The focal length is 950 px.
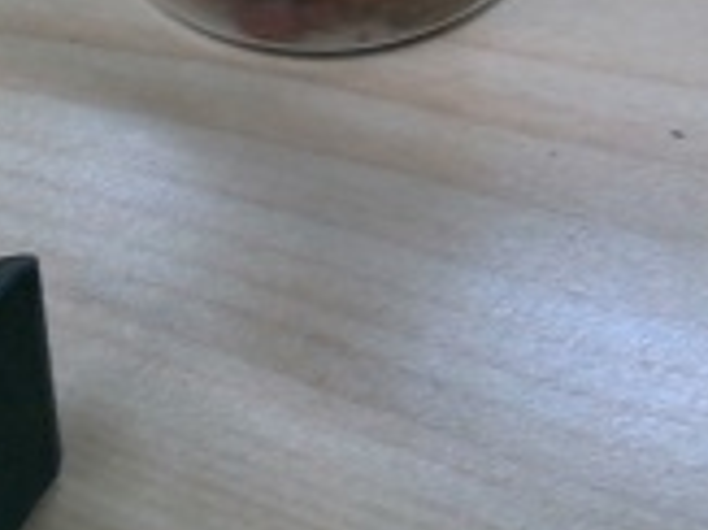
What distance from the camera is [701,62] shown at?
4.36 inches

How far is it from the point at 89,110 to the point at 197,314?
29mm

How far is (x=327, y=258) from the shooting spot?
9.9 cm

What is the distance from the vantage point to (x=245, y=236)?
0.101 m

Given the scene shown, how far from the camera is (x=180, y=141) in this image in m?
0.106

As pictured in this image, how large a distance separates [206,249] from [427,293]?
24 millimetres

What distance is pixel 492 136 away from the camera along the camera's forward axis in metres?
0.106

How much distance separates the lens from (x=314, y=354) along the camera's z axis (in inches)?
3.68

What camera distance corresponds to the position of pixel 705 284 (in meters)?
0.097

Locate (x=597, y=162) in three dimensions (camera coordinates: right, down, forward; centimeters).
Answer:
(2.7, -1.1, 10.4)

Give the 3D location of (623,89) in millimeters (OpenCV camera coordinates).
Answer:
(32, -21, 109)

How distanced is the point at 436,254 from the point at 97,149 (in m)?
0.039

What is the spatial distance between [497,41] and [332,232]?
0.033 m

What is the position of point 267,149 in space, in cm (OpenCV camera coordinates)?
(-1.0, -1.3, 10.6)

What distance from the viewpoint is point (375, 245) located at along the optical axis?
0.327ft

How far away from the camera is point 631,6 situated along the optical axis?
0.376ft
